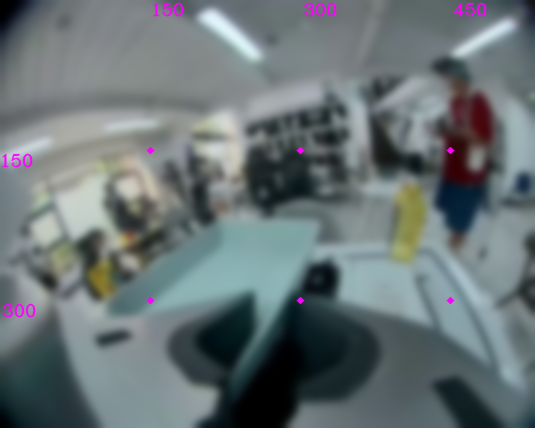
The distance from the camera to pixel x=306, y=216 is sixty-four centimetres.
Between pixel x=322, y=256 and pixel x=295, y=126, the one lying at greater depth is pixel x=295, y=126.
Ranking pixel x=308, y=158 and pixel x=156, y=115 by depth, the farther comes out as pixel x=156, y=115.
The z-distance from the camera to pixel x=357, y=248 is thirty centimetres.
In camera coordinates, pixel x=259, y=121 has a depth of two hundred seventy-one centimetres.
